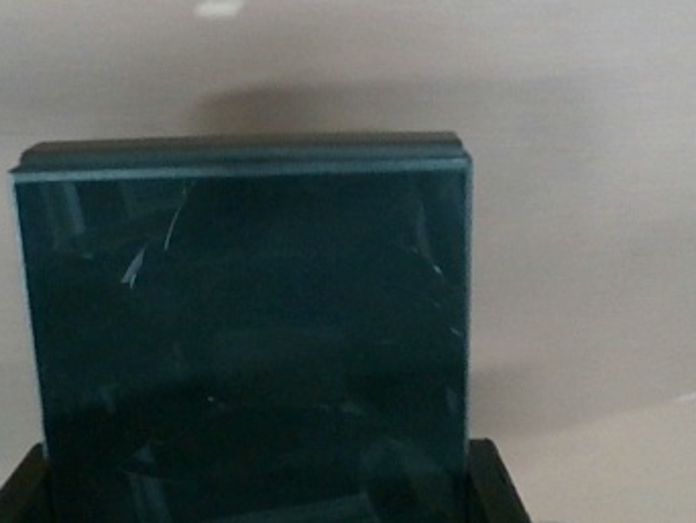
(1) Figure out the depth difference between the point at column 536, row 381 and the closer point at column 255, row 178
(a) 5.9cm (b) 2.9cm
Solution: (a)
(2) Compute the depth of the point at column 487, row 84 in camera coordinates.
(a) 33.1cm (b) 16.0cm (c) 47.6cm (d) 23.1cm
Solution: (b)
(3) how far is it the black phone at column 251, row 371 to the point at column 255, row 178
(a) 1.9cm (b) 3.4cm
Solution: (b)
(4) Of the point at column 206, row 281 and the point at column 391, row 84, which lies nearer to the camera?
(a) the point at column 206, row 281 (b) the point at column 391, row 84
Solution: (a)
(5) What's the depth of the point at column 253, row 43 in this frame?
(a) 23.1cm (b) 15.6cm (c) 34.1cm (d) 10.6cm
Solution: (b)
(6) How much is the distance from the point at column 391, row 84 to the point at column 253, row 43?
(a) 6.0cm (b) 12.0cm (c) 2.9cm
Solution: (c)
